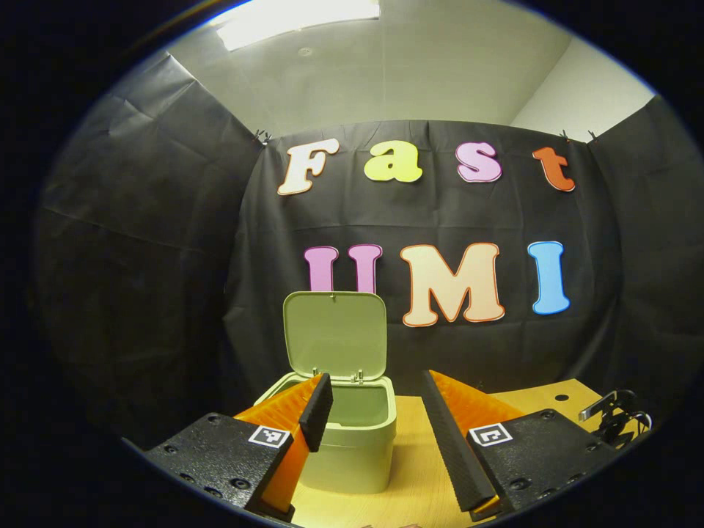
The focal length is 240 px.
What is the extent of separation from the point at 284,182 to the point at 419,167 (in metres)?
0.563

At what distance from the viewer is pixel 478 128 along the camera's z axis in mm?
760

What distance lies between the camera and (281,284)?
88.6 cm

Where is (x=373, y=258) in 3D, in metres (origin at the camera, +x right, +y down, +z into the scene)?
(0.072, -0.021, 0.779)

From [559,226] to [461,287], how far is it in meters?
0.487

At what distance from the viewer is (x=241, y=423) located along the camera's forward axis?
0.067 metres

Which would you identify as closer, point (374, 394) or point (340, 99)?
point (374, 394)

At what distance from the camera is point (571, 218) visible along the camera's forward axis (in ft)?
1.926

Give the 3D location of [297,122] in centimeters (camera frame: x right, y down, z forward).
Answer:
(-65.8, -177.1, 210.4)

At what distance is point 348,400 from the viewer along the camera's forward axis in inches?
15.34

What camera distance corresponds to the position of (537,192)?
647 mm

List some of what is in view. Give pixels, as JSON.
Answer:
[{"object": "bin", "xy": [350, 446]}]

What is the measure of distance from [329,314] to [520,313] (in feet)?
2.098

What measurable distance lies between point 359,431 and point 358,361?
18.5 cm

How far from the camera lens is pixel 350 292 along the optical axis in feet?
1.310

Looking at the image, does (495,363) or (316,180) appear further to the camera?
(316,180)

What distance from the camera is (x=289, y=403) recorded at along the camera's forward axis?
3.93 inches

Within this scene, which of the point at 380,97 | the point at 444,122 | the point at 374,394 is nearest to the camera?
the point at 374,394
